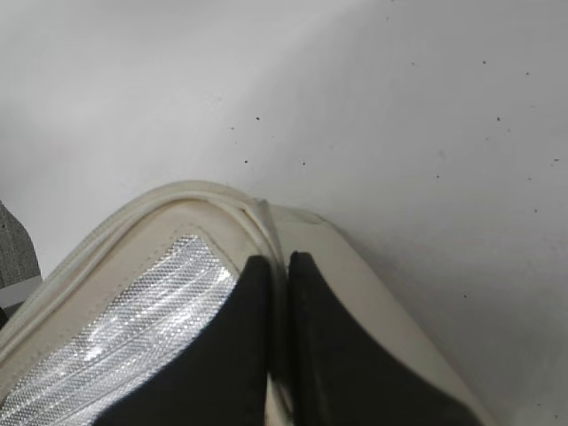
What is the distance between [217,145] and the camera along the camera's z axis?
0.27 meters

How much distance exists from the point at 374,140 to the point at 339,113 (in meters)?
0.03

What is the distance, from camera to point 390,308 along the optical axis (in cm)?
21.8

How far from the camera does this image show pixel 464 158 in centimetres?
21.4

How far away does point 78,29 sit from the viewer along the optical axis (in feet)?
1.03

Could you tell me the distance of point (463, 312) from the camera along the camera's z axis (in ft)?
0.69

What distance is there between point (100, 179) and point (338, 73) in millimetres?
177

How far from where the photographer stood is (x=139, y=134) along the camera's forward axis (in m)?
0.29

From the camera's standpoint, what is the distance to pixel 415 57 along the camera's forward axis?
224 millimetres

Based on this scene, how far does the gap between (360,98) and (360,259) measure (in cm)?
8.6

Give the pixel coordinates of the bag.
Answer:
(213, 200)

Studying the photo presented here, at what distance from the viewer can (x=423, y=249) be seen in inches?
8.64

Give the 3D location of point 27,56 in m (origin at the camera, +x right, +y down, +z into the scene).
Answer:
(-0.196, -0.107, 0.333)

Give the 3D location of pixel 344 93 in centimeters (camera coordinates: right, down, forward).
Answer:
(3.2, -5.6, 23.7)

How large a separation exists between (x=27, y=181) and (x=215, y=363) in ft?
1.05

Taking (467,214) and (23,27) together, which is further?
(23,27)

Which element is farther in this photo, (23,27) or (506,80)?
(23,27)

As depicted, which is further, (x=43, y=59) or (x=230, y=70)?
(x=43, y=59)
